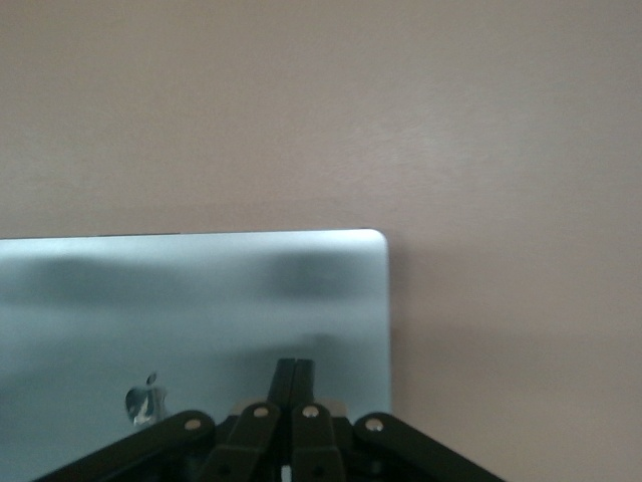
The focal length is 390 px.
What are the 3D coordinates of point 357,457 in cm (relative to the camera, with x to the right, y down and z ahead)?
(0.9, 6.0, 10.7)

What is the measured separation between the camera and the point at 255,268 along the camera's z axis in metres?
0.232

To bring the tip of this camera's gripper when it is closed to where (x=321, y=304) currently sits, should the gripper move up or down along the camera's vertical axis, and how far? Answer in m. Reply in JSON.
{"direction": "up", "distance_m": 0.023}

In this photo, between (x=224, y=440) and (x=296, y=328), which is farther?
(x=296, y=328)

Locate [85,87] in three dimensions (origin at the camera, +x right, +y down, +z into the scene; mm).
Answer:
(-151, -98, 244)

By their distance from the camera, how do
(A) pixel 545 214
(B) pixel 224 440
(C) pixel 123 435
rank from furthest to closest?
(C) pixel 123 435, (A) pixel 545 214, (B) pixel 224 440

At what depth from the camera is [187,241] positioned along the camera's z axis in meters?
0.233

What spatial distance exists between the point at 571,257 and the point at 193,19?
26.8 centimetres

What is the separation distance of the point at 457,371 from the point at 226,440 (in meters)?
0.170

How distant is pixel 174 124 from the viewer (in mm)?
241

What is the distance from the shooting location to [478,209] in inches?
8.98

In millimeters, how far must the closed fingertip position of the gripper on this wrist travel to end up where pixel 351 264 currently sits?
83

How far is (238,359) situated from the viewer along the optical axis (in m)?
0.238

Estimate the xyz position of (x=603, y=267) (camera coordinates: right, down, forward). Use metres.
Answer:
(0.163, 0.015, 0.224)

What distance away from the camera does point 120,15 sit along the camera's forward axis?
0.239m

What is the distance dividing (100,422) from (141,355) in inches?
2.19

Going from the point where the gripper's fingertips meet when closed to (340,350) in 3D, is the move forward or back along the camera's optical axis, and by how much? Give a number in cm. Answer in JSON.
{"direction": "forward", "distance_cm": 6.8}

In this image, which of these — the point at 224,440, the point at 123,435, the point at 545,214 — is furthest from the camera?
the point at 123,435

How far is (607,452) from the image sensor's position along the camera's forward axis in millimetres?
232

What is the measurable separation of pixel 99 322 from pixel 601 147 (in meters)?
0.319

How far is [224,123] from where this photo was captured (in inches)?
9.37

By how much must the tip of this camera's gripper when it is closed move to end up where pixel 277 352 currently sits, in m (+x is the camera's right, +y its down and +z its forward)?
(-0.017, 0.007, 0.071)

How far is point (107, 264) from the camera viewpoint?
23.8cm

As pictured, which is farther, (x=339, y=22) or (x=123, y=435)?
(x=123, y=435)

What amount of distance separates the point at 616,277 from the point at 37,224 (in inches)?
14.26

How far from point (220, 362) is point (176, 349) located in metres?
0.029

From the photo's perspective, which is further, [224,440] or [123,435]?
[123,435]
